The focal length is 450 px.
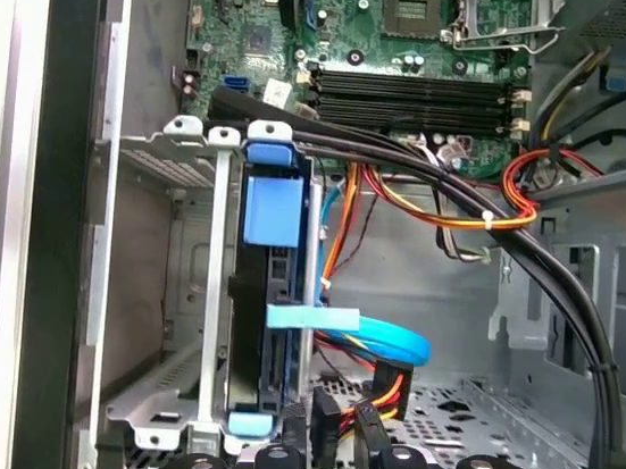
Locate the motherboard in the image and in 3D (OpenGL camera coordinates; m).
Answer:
(395, 34), at (0.059, 0.143, -0.323)

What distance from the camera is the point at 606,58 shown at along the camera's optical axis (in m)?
0.324

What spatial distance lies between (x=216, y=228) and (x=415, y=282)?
199 mm

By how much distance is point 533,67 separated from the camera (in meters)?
0.337

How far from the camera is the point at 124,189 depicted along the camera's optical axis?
9.32 inches

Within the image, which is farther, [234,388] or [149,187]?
[149,187]

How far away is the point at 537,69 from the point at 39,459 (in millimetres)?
381

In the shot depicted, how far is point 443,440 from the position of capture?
0.230 m

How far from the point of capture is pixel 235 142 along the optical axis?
17.8cm

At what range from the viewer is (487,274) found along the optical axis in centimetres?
33.9

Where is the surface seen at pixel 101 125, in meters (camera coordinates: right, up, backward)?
(-0.080, 0.041, -0.167)

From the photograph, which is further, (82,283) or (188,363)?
(188,363)

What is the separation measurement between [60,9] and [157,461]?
0.564 feet

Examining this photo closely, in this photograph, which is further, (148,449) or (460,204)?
(460,204)

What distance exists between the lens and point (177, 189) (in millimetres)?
330

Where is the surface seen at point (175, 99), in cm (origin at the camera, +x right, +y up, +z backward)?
(-9.5, 9.3, -31.0)

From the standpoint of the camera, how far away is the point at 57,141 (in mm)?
160

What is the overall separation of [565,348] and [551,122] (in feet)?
0.526

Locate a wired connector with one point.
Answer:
(378, 394)
